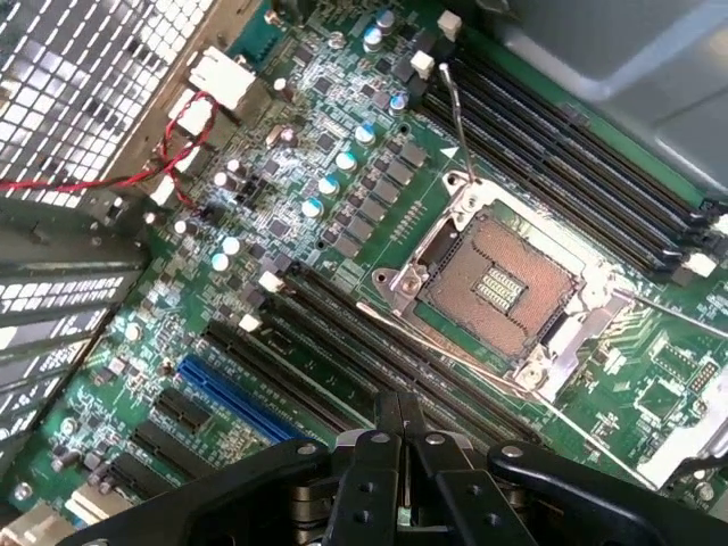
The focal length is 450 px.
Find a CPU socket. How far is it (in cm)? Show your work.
Pixel: (495, 279)
Edge pixels: (453, 352), (551, 219)
Size in pixels = sqrt((551 - 453)**2 + (352 - 219)**2) = 165 px
True size ~ 7.7 cm
Distance from the camera = focal length * true size / size in pixels = 450 * 7.7 / 165 = 21.0 cm
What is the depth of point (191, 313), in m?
0.22
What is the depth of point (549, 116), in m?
0.20
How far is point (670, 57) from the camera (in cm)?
15.2
